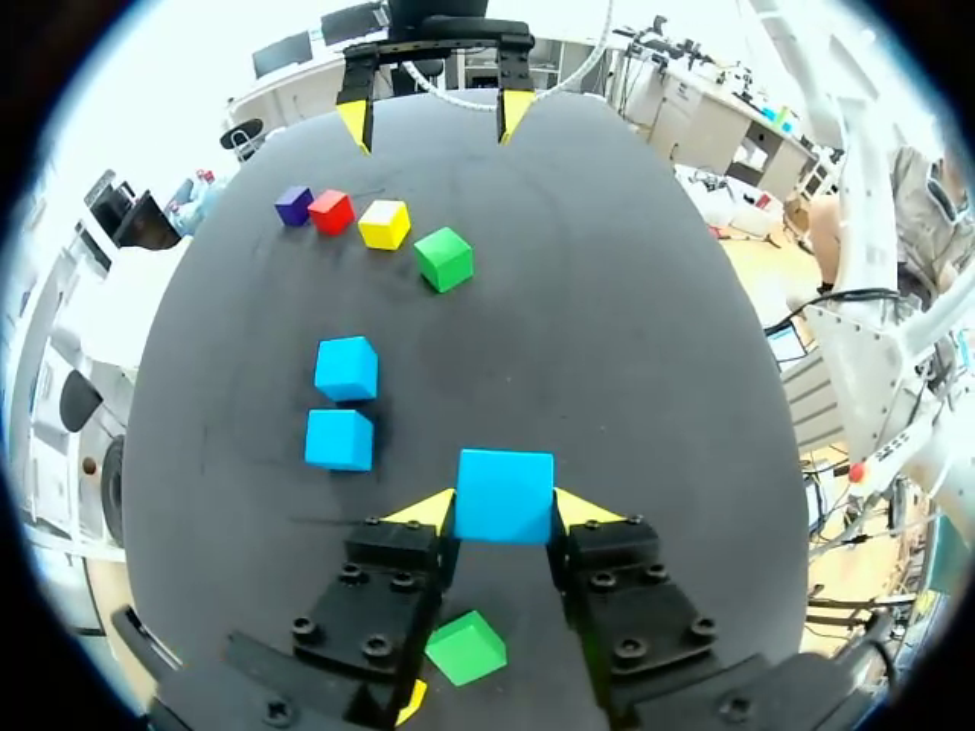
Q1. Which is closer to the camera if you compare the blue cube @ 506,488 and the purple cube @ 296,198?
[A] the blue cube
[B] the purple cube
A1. [A] the blue cube

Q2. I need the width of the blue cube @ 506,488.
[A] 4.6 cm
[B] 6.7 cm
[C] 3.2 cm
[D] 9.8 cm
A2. [C] 3.2 cm

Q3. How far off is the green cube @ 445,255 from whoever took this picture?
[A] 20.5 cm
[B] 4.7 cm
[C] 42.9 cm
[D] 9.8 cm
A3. [A] 20.5 cm

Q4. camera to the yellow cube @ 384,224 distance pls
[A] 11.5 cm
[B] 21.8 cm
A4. [B] 21.8 cm

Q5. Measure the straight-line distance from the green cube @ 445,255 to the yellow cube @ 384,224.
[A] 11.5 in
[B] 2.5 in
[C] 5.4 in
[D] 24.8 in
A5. [B] 2.5 in

